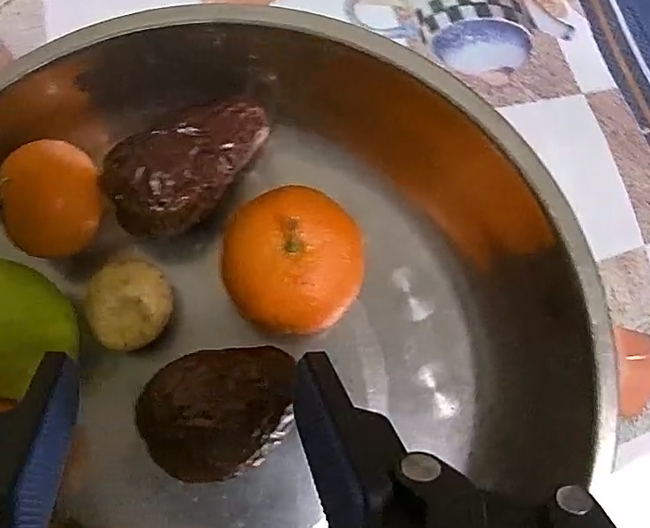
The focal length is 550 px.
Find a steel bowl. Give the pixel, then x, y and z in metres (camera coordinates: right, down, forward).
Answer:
(573,290), at (0.070, 0.008, 0.140)

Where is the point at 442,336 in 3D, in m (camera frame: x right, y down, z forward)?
(0.037, 0.022, 0.165)

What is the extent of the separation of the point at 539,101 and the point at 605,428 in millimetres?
119

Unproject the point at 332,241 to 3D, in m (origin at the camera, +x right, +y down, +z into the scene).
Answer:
(0.002, -0.006, 0.138)

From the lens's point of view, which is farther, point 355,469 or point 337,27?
point 337,27

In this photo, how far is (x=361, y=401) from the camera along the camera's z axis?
16.0 cm

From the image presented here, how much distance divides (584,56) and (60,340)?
21.8cm

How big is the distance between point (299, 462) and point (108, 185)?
9.9 cm

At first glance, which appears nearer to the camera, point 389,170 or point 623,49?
point 389,170

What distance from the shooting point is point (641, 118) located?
0.189 m

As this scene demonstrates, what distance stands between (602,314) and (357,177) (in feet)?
0.287

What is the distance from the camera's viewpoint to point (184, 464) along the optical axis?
4.96 inches

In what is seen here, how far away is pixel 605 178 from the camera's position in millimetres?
182

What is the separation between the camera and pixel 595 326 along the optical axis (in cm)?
13.5

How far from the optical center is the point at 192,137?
15.1cm

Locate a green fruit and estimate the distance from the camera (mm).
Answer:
[3,324], 125 mm

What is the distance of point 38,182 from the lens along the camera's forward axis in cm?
13.6

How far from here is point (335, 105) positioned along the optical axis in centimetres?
16.7
